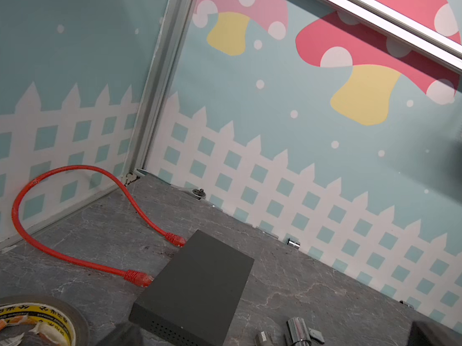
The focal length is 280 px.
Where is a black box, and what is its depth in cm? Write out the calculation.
Position in the image: (185, 308)
Opposite edges: (159, 273), (234, 312)
Size in pixels = sqrt((234 - 159)^2 + (312 - 273)^2) = 85 px
Actual size: about 9.8 cm
Distance from the camera = focal length * actual size / size in pixels = 280 * 9.8 / 85 = 32.3 cm
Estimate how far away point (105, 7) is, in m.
0.35
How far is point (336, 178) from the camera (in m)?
0.56
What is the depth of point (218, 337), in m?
0.29
